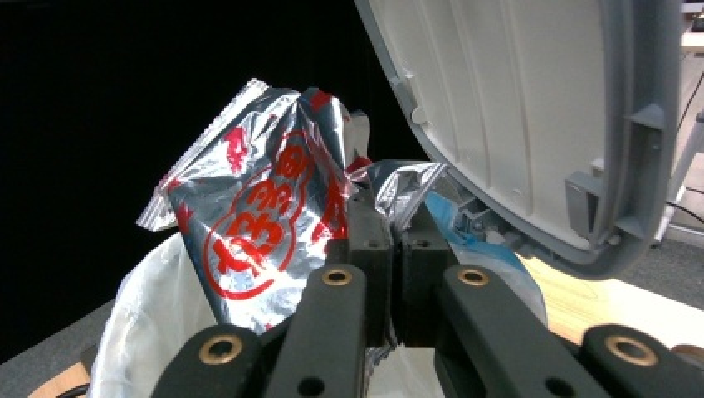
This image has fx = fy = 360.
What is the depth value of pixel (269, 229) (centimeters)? 12 centimetres
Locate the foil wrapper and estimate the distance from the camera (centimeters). (256, 206), 13 centimetres
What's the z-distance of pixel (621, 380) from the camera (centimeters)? 5 centimetres
